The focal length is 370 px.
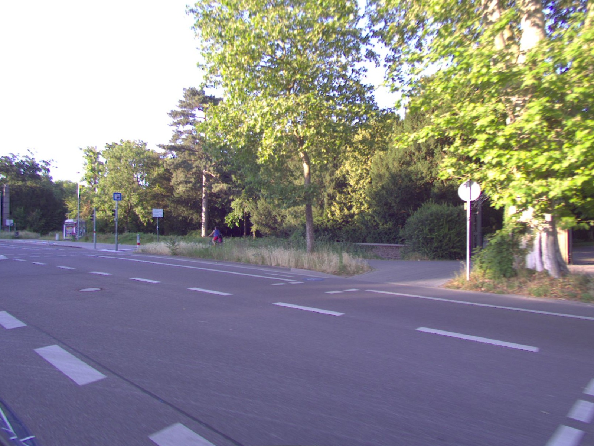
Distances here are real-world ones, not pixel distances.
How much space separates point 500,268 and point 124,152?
64.8 metres

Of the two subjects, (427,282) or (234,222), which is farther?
(234,222)

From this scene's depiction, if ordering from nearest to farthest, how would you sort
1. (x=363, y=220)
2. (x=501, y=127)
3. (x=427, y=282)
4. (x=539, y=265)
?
(x=501, y=127) < (x=539, y=265) < (x=427, y=282) < (x=363, y=220)

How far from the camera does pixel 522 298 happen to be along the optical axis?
30.5 ft

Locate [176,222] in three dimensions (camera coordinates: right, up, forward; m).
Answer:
(-23.48, 0.10, 71.57)

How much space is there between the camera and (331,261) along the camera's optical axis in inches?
601

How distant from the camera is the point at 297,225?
40.9m

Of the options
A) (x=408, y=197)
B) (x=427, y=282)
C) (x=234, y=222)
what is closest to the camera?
(x=427, y=282)

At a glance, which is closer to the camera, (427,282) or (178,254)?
(427,282)

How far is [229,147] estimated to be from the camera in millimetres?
15860

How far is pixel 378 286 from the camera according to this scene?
1113cm

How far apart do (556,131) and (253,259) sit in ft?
38.0

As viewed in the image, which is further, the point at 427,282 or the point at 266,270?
the point at 266,270

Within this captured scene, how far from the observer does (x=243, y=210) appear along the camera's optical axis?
64.2 m

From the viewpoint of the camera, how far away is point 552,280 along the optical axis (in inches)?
389

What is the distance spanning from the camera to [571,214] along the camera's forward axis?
32.5 ft

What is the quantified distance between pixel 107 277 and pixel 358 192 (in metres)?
30.5

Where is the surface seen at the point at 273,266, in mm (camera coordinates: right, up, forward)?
(-1019, -1765, 15539)

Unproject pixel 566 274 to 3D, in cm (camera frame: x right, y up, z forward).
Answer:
(735, -136, 1023)

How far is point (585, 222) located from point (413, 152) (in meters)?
20.4

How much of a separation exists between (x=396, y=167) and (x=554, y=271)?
20503 mm

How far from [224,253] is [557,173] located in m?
15.4

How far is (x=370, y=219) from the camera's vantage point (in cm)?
3422
